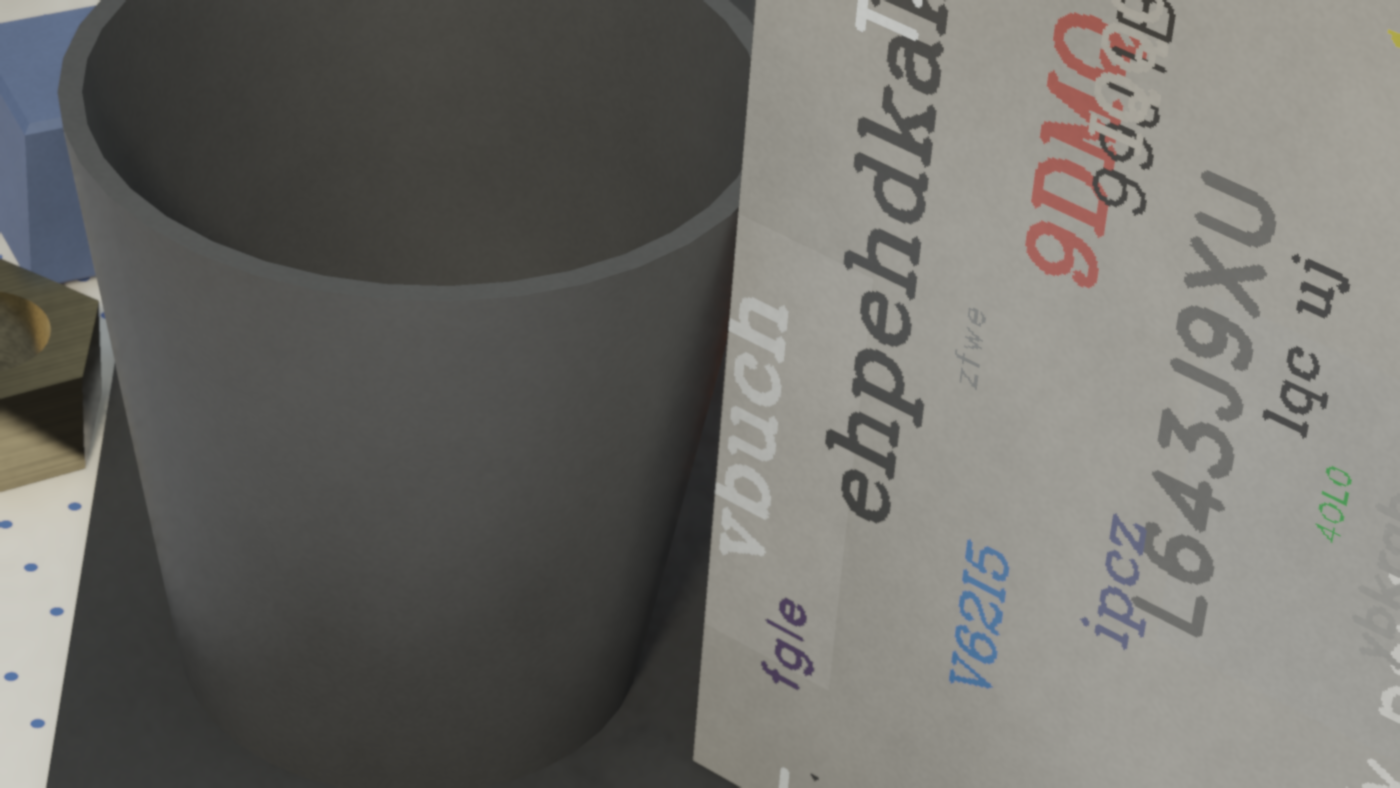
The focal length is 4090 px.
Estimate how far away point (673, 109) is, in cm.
54.0
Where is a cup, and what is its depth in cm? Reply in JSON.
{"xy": [412, 436], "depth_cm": 49.0}
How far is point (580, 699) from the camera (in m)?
0.540
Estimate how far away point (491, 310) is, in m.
0.477
